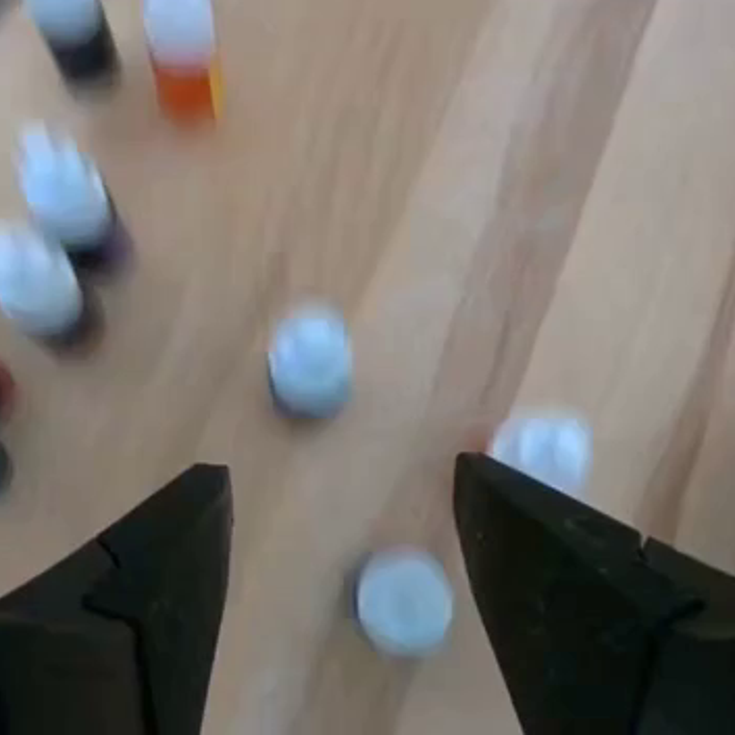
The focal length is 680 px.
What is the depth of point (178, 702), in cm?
7.3
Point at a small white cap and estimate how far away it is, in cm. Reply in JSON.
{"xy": [404, 590], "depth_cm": 12.4}
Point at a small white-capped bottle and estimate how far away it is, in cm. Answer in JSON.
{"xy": [311, 340], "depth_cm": 13.3}
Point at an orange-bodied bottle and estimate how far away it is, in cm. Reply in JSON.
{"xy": [178, 65], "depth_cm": 17.4}
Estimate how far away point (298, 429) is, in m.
0.17
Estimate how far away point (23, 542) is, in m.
0.16
